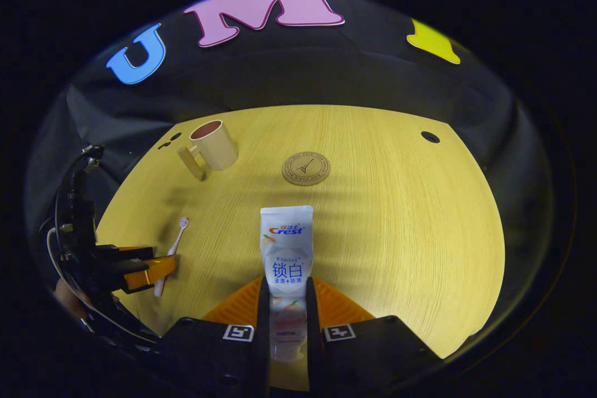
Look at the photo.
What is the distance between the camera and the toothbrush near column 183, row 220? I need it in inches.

11.3 in

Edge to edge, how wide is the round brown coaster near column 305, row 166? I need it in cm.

8.9 cm

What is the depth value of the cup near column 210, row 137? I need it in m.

0.294 m

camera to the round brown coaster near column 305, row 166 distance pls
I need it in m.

0.321 m

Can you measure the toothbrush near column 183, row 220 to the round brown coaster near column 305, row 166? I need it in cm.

25.3 cm

